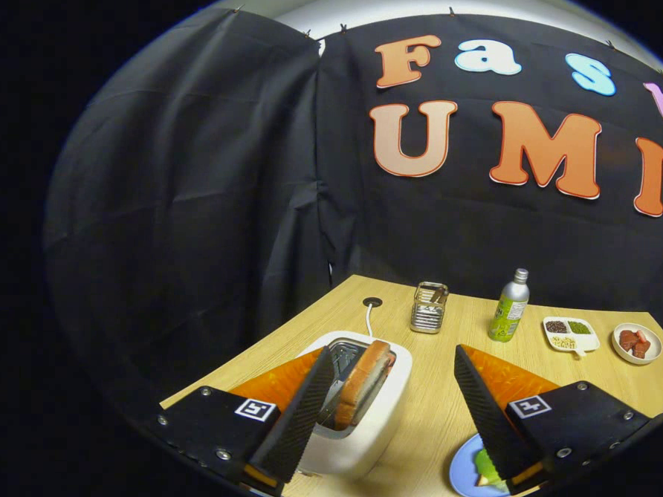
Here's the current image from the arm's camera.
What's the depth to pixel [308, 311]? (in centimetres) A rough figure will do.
The z-distance from the camera to pixel [308, 311] is 64 cm.

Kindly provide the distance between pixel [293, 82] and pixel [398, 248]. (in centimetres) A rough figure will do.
The real-world distance between pixel [293, 82] and pixel [398, 248] is approximately 91 cm.

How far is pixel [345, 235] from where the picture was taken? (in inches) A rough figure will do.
The z-distance from the camera to pixel [345, 235] is 42 in.

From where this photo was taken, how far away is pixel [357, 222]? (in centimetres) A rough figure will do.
The estimated depth of pixel [357, 222] from the camera is 102 cm.

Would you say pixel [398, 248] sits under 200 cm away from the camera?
yes

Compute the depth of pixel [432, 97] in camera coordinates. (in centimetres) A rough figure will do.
Seen from the camera, pixel [432, 97] lies at a depth of 63 cm.

